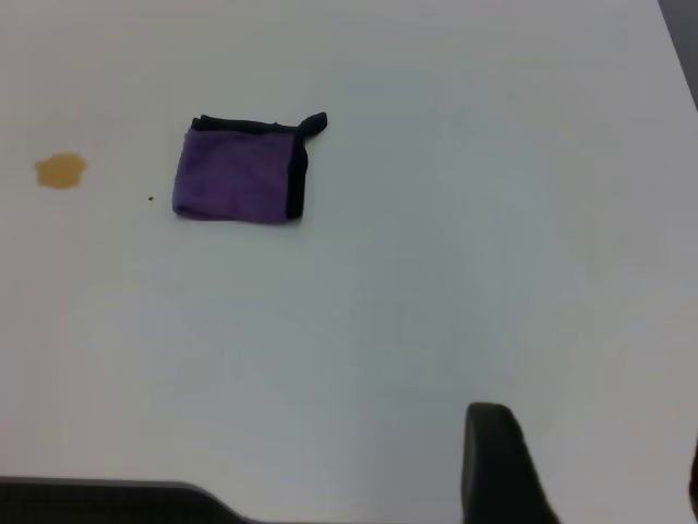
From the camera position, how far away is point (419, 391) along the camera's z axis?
1.629 ft

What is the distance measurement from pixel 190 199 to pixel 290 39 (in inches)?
9.06

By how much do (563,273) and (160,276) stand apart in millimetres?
331

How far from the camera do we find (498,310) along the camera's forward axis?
0.53 m

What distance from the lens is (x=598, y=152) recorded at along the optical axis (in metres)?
0.62

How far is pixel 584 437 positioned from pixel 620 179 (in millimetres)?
247

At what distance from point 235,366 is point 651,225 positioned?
0.37 metres

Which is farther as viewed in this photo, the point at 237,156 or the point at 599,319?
the point at 237,156

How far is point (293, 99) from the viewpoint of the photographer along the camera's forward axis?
64.7 centimetres

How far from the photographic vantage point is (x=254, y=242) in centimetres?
56.2

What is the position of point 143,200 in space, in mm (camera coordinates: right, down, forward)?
(-174, -59, 582)

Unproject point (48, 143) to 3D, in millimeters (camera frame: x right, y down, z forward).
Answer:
(-270, -114, 614)

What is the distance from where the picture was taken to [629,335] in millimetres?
523

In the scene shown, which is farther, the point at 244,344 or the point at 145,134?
the point at 145,134

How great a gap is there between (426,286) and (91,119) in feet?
1.16

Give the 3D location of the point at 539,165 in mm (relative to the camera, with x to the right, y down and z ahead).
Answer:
(179, -94, 610)

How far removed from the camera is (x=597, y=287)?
0.55 meters

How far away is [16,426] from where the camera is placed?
48.1 cm

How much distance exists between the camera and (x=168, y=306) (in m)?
0.53

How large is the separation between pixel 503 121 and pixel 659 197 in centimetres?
15.5

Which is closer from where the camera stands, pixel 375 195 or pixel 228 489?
pixel 228 489

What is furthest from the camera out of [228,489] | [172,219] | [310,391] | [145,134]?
[145,134]

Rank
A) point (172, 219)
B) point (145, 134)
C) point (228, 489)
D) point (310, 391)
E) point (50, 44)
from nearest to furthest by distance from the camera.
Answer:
point (228, 489)
point (310, 391)
point (172, 219)
point (145, 134)
point (50, 44)
